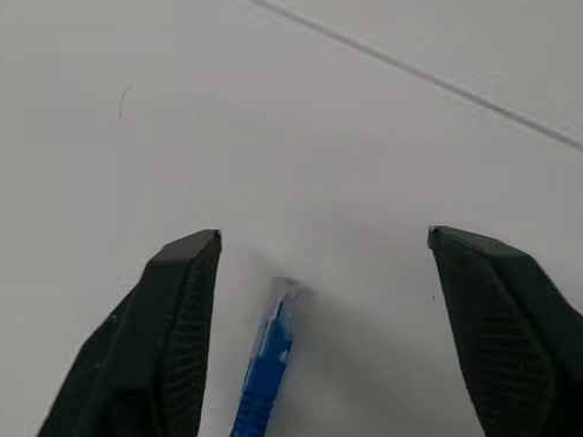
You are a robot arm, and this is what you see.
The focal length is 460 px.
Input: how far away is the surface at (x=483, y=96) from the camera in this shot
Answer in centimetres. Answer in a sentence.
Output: The camera is 16.2 centimeters from the surface at (x=483, y=96).
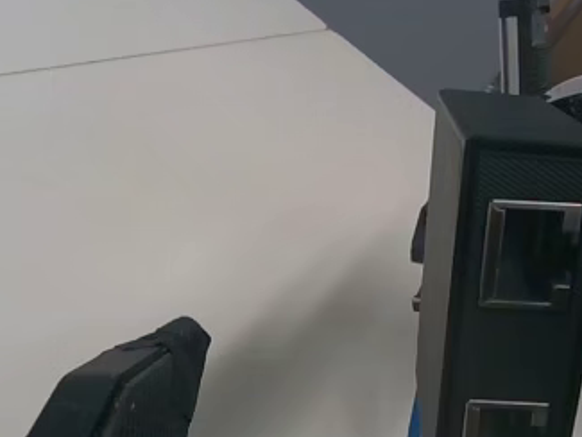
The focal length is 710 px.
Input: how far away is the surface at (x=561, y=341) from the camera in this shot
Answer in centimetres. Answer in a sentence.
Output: The camera is 9.7 centimeters from the surface at (x=561, y=341).
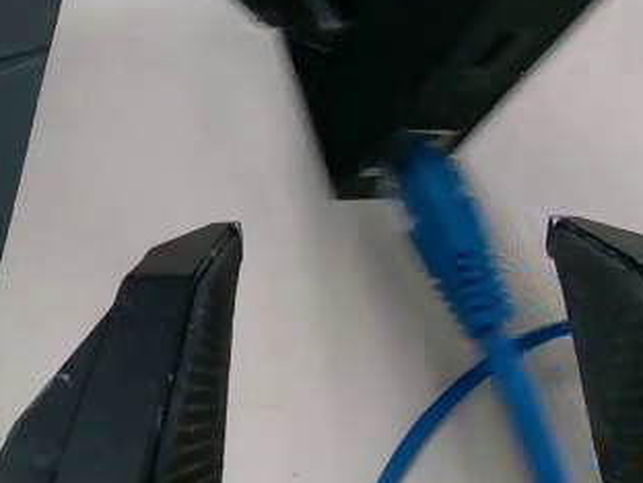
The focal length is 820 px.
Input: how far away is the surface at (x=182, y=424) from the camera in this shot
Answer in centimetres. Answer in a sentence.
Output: The camera is 6.7 centimeters from the surface at (x=182, y=424).
